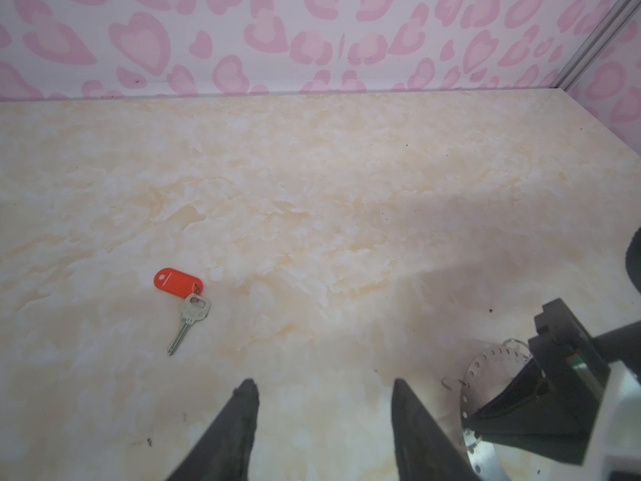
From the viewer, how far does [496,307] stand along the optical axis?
1.023 feet

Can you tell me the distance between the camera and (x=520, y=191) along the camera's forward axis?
0.424m

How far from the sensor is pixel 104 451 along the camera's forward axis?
20.0cm

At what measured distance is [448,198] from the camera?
39.3 centimetres

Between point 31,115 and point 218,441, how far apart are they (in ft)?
1.657

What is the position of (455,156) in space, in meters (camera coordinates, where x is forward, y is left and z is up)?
(0.447, -0.224, 0.131)

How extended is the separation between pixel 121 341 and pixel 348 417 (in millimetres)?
208

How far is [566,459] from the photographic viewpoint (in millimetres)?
162

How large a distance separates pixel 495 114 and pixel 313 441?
61.5cm

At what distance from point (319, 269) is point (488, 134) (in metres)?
0.425

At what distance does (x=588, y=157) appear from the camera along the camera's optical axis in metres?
0.505

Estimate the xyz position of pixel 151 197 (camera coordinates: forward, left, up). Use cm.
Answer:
(31.9, 20.0, 4.8)

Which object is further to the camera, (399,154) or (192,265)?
(399,154)

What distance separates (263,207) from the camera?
33.6cm

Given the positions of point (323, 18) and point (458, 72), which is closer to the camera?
point (323, 18)

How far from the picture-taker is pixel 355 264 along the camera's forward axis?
0.313 m

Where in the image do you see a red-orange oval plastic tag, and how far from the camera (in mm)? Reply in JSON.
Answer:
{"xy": [176, 283], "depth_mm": 268}
